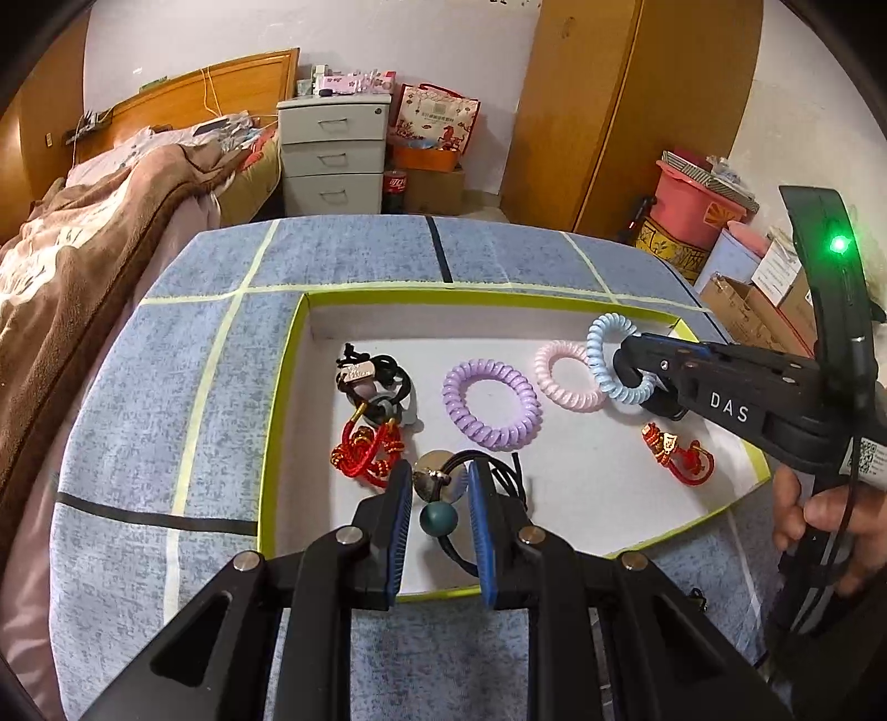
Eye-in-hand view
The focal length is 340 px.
gripper opening for the teal bead @ (x=438, y=518) (metres)	0.014
the teal bead @ (x=438, y=518) observed depth (metres)	0.111
